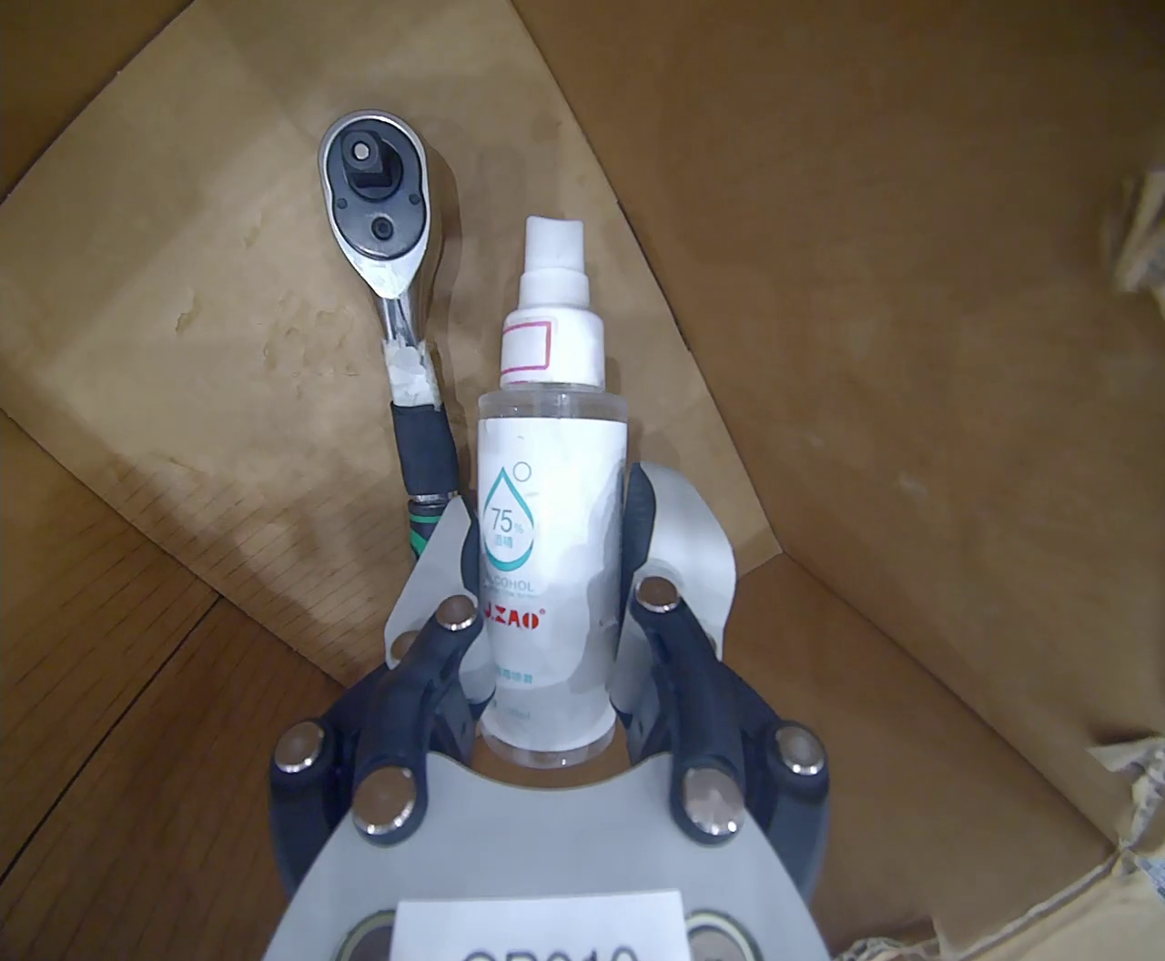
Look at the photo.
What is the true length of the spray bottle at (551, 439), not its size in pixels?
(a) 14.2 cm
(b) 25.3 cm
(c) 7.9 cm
a
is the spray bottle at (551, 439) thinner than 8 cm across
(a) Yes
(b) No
a
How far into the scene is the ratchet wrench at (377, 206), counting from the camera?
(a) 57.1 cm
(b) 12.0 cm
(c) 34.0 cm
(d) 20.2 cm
b
